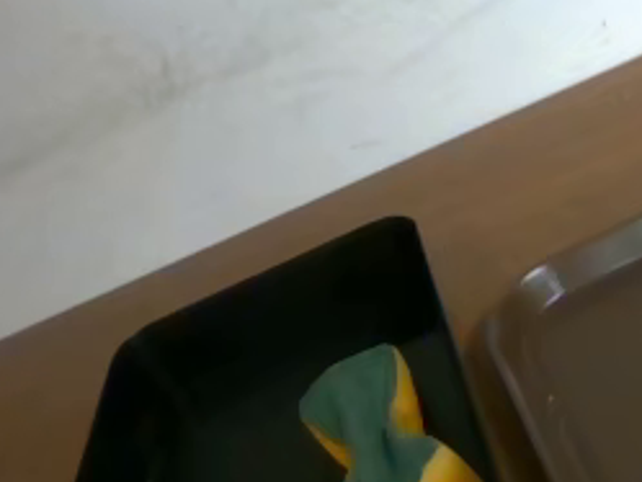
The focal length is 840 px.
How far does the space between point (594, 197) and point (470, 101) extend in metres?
0.173

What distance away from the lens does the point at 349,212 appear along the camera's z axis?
1.988 feet

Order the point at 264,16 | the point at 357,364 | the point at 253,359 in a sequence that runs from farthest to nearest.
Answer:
the point at 264,16 → the point at 253,359 → the point at 357,364

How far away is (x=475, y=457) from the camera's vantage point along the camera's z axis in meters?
0.343

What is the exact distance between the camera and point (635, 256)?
0.401 metres

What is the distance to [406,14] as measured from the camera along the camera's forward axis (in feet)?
1.924

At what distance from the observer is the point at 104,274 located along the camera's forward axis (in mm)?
692

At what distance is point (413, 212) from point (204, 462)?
220mm

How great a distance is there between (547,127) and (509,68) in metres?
0.062

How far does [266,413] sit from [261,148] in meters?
0.252

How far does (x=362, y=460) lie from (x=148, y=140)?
0.375 m

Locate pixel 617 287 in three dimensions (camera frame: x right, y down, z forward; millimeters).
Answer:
(142, 22, 389)

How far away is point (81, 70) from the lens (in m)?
0.612

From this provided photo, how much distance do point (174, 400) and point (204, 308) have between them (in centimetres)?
5.5

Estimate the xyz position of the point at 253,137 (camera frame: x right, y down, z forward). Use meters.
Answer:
(-0.049, -0.077, 0.633)

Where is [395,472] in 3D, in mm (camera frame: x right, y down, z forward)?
(29, 88, 316)

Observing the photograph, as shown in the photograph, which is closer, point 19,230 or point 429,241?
point 429,241

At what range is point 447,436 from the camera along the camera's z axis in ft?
1.182

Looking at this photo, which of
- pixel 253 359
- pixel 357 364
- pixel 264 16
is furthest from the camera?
pixel 264 16

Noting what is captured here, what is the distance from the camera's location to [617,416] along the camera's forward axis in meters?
0.324

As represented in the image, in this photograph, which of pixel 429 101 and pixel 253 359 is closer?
pixel 253 359

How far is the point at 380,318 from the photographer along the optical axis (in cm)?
46.9

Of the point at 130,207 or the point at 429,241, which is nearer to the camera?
the point at 429,241
